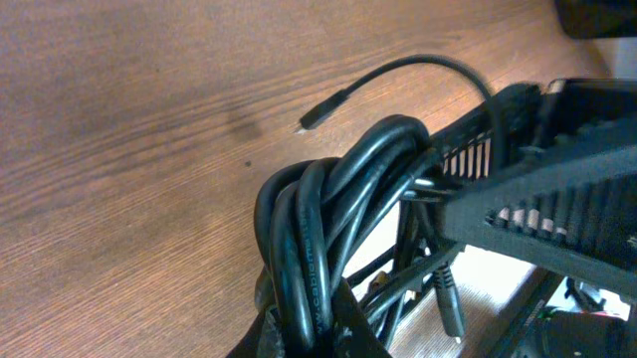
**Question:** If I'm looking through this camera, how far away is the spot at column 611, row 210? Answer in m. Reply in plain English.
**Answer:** 0.103 m, roughly.

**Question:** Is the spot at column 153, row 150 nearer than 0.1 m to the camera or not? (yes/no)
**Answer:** No

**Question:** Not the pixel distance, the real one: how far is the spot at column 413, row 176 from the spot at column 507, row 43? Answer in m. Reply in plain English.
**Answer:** 0.529 m or so.

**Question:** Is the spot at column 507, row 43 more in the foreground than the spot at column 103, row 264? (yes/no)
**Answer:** No

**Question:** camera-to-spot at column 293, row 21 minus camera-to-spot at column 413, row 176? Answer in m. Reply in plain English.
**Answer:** The spot at column 293, row 21 is 0.242 m farther back.

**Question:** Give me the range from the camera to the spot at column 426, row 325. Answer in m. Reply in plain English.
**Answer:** 0.316 m or so.

